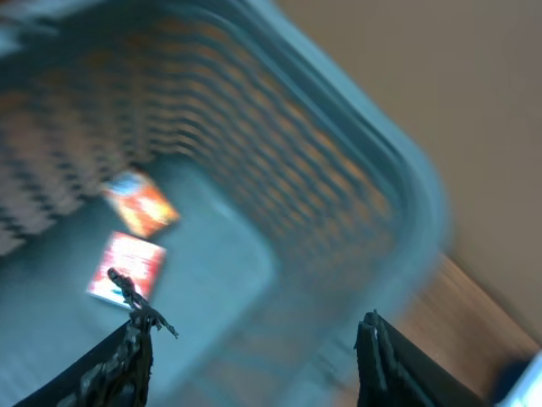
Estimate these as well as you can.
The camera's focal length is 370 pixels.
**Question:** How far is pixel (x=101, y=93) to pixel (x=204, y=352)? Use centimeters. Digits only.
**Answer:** 29.4

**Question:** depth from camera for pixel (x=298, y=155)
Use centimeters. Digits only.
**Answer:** 35.7

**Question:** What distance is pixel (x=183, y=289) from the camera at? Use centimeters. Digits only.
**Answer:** 43.6

